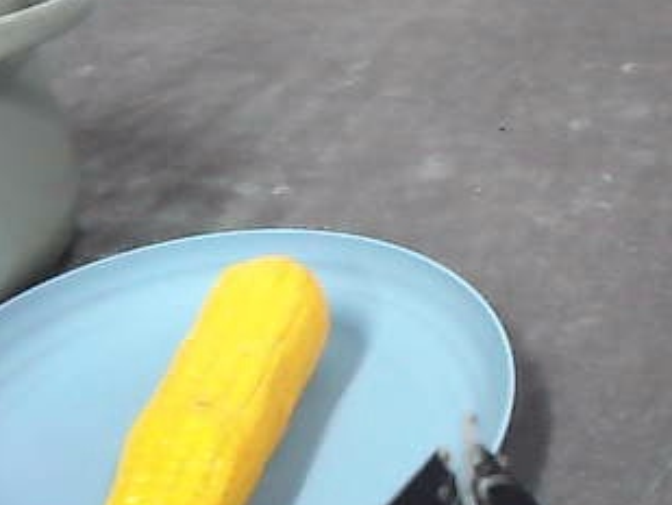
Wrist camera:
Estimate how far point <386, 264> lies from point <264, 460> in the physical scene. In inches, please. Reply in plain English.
The distance separating point <264, 460> and point <386, 264> is roughly 4 inches.
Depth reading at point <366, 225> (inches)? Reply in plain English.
Point <366, 225> has a depth from the camera of 18 inches.
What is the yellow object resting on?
A blue plate
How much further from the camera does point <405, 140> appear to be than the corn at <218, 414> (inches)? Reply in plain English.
The range offset of point <405, 140> beyond the corn at <218, 414> is 9 inches.
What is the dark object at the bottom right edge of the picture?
It looks like the tip of the gripper holding the camera.
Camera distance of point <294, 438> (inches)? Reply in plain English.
Point <294, 438> sits 13 inches from the camera.
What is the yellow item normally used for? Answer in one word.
Eating
